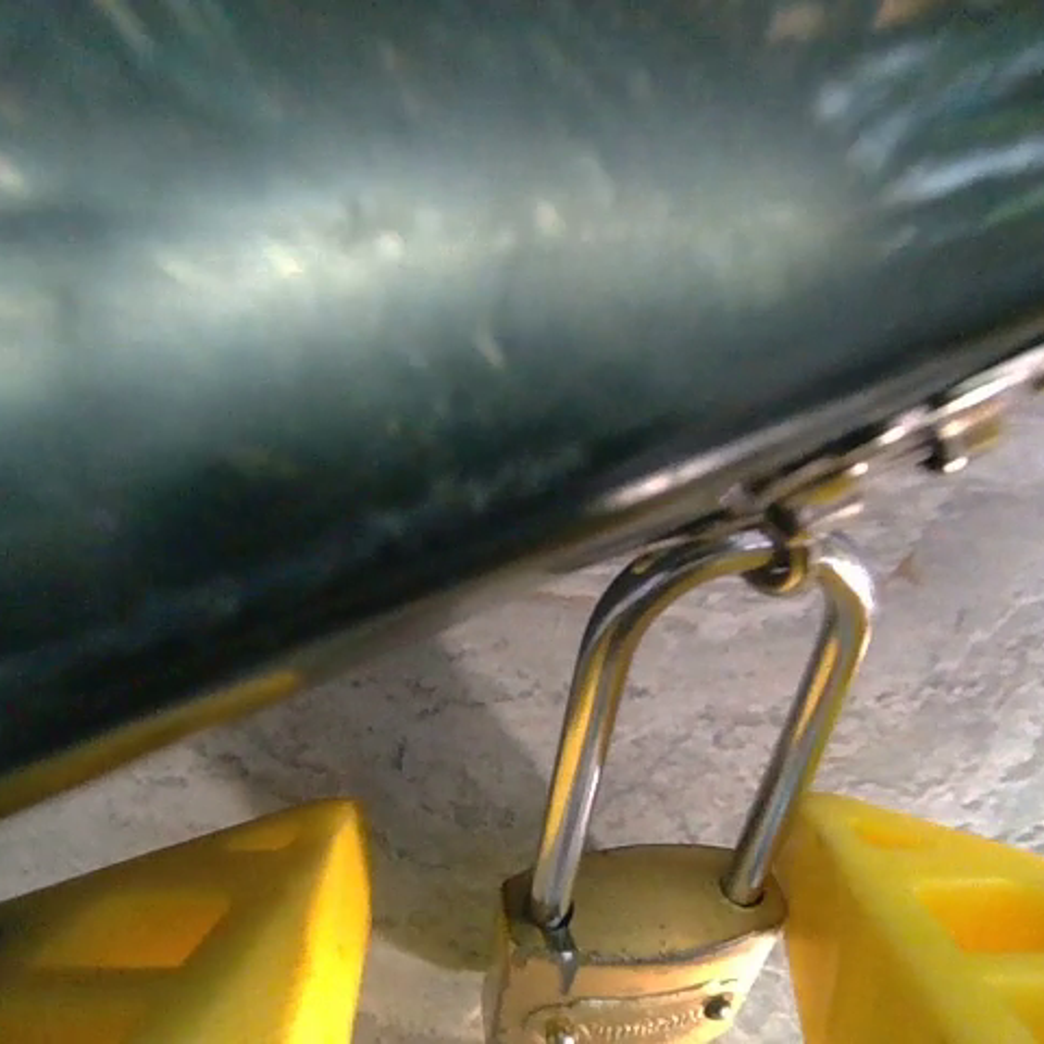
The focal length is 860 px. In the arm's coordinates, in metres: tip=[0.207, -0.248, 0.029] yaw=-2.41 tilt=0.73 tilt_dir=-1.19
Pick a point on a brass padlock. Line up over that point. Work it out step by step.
Brass padlock: at (638, 962)
Where the gripper would land: (568, 844)
Error right in the image ≈ 0.004 m
Error up in the image ≈ -0.009 m
Image right, in the arm's axes = (cos(yaw), sin(yaw)) = (cos(-2.41), sin(-2.41)) = (-0.744, -0.668)
Image up, in the arm's axes = (-sin(yaw), cos(yaw)) = (0.668, -0.744)
Move = error right × image right + error up × image up = 0.004 × (-0.744, -0.668) + (-0.009) × (0.668, -0.744) = (-0.009, 0.004) m
Target = tip + move = (0.207, -0.248) + (-0.009, 0.004) = (0.198, -0.244) m
Distance to move = √((-0.009)² + 0.004²) = 0.010 m
Lined up already (within 0.02 m)? 0.010 < 0.02, so yes
